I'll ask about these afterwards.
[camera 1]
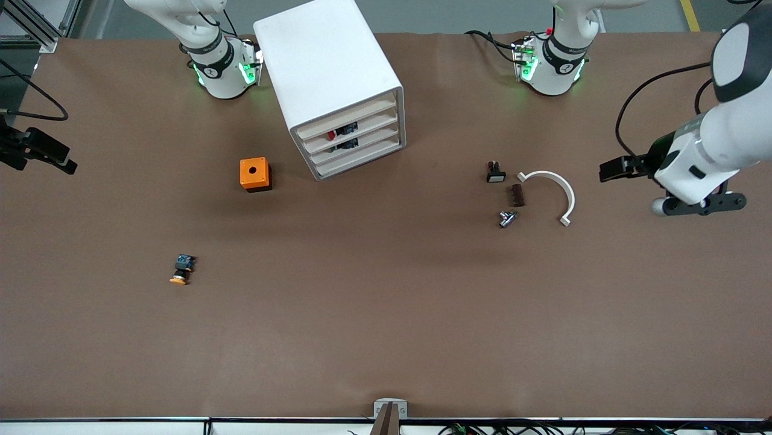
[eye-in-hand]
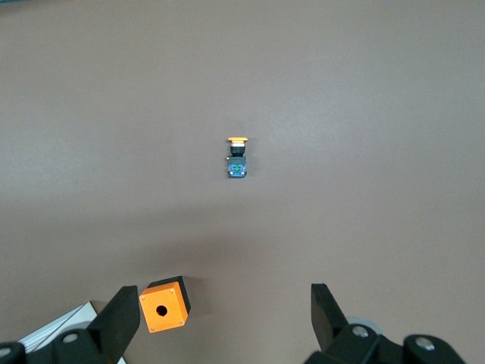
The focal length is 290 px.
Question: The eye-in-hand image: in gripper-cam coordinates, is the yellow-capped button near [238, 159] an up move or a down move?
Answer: up

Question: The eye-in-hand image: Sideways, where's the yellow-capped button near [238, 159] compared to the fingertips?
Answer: right 0.3 cm

